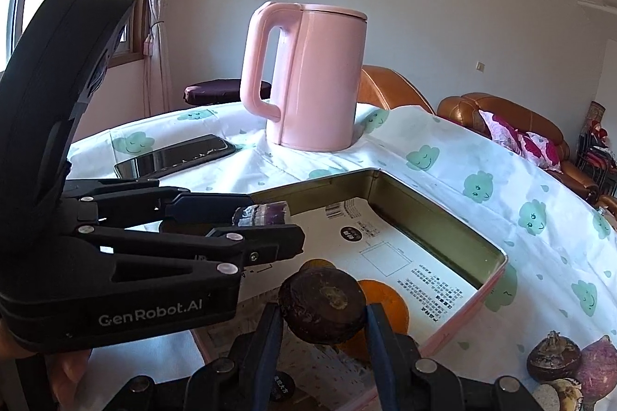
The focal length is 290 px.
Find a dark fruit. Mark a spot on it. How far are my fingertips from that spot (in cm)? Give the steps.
Where the fingertips would meet: pixel (323, 316), depth ≈ 12.9 cm
Dark fruit: pixel (321, 302), depth ≈ 11.4 cm
Forward = object depth - fingertip depth = 11.4 - 12.9 = -1.5 cm
Right of the fingertips ≈ -0.1 cm
Down from the fingertips ≈ -1.0 cm
Distance = √(forward² + right² + down²) = √((-1.5)² + (-0.1)² + (-1.0)²) = 1.8 cm
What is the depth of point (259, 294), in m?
0.18
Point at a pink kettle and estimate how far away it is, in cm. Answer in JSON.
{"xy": [311, 111], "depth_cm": 36.9}
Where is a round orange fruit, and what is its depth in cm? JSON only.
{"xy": [376, 291], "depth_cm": 15.2}
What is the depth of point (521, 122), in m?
2.26
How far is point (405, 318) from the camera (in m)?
0.15
